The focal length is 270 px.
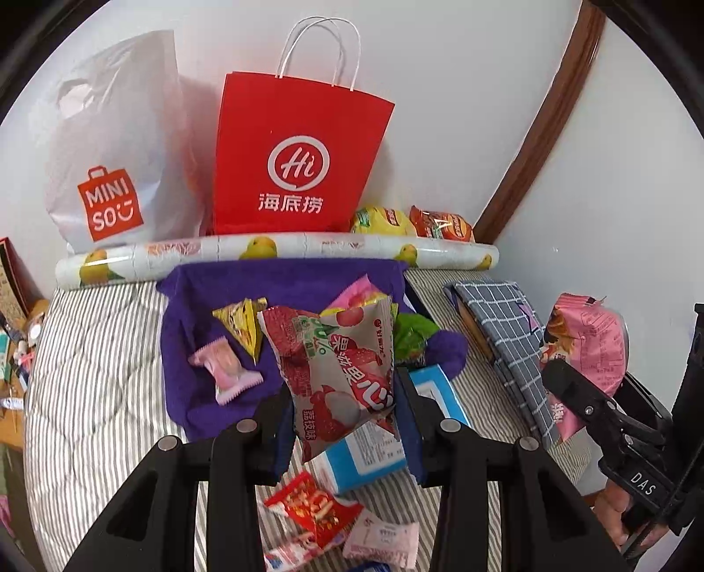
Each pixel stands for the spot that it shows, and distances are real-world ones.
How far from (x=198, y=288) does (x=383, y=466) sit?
29.2 cm

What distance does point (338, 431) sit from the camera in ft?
0.324

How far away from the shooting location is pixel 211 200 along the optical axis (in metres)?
0.369

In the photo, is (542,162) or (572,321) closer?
(572,321)

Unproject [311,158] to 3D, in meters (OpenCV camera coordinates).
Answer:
(-0.048, -0.199, 0.323)

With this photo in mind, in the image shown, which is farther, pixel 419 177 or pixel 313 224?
pixel 419 177

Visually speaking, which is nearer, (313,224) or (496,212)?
(313,224)

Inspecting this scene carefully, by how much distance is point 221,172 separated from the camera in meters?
0.297

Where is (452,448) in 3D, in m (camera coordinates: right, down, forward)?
(0.031, 0.043, 0.069)

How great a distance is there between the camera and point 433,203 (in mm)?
611

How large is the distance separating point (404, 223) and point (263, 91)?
1.255 ft

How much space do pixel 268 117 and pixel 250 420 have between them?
1.072 feet

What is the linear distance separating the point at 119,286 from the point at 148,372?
0.510 feet

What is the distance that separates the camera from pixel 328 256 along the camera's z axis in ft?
1.300

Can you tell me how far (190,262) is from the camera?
0.307 m

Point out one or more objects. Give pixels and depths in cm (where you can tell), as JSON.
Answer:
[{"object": "lychee packet", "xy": [339, 374], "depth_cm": 10.3}, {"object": "bed", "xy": [97, 396]}, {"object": "red bag", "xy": [299, 154], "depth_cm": 31.5}, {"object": "blue box", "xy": [365, 462], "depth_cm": 19.6}, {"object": "purple towel", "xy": [282, 282], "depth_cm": 37.0}]

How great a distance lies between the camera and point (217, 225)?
14.10 inches

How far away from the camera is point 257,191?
34.0 centimetres
